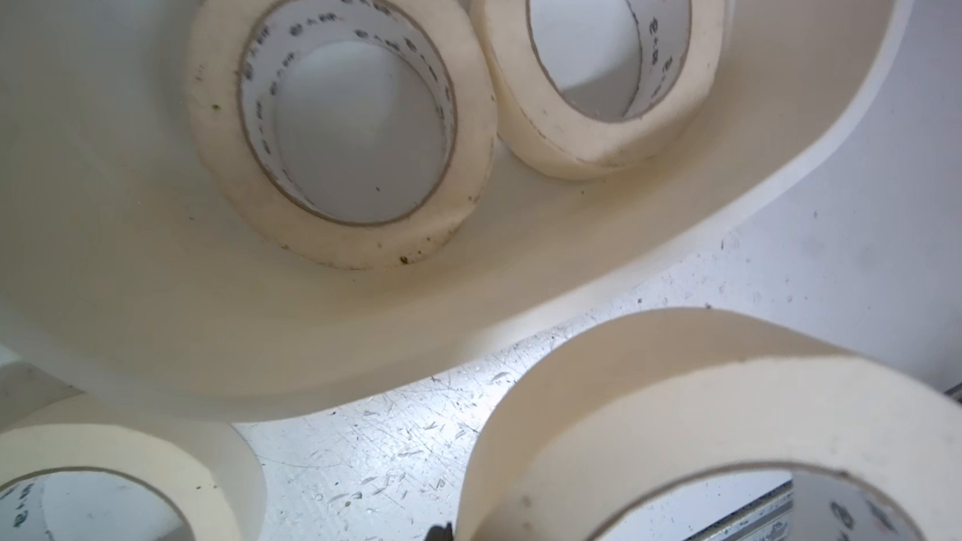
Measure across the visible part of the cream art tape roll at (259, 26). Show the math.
Real span ≈ 11.2 cm
Opposite edges: (191, 126), (495, 126)
Span in pixels = 495 - 191 = 304 px
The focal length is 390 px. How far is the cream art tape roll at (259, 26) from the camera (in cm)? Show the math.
Distance from the camera = focal length · real span / span in pixels = 390 · 11.2 / 304 = 14.4 cm
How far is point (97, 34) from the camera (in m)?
0.152
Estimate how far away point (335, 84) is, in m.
0.176
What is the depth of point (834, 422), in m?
0.061
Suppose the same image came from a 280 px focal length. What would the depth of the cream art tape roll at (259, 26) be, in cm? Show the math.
Distance from the camera = focal length · real span / span in pixels = 280 · 11.2 / 304 = 10.3 cm
